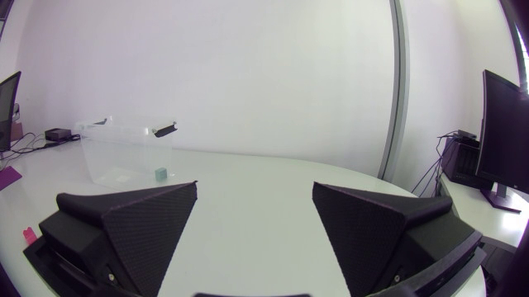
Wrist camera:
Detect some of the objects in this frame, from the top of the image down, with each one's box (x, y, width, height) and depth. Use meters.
clear plastic bin: [76, 116, 100, 75], 0.376 m
teal cube: [155, 167, 12, 15], 0.466 m

